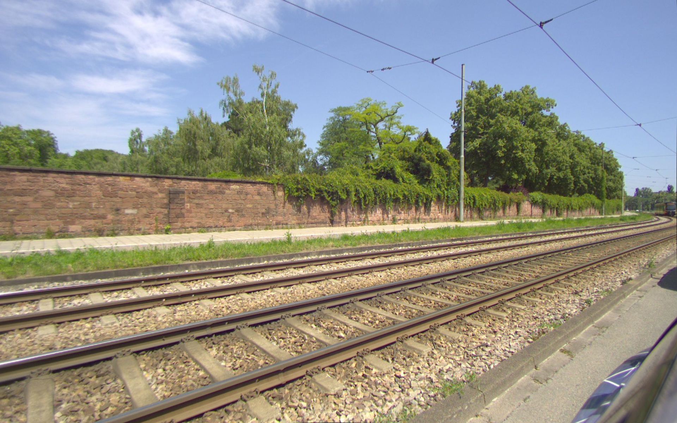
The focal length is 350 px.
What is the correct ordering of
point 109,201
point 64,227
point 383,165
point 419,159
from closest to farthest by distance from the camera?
point 64,227 → point 109,201 → point 383,165 → point 419,159

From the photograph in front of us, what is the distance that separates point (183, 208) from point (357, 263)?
24.7 feet

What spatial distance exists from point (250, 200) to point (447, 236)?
8.47m

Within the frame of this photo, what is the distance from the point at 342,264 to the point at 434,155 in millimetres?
18154

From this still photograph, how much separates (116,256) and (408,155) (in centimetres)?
2047

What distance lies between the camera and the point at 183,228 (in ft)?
43.5

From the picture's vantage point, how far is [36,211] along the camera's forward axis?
34.6 feet

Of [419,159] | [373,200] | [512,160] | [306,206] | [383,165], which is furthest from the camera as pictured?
[512,160]

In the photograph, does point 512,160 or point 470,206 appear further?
point 512,160

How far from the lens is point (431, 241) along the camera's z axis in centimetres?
1357

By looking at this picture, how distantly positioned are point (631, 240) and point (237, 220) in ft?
60.8

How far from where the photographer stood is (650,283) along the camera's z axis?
696cm

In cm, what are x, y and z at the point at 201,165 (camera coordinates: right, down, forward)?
(-1510, -465, 3989)

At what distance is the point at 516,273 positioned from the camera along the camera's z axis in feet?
27.4

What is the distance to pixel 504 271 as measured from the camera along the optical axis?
8342 millimetres

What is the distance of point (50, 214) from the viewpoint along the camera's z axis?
1081 centimetres

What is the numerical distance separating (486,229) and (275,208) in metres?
10.2

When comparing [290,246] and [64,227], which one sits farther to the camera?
[64,227]

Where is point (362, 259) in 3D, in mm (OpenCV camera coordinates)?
(799, 1427, 9867)

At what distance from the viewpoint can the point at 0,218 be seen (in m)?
10.1

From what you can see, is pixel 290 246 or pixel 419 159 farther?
pixel 419 159

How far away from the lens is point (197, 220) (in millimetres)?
13692

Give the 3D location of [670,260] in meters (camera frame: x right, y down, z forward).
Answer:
(9.15, 1.40, 9.52)
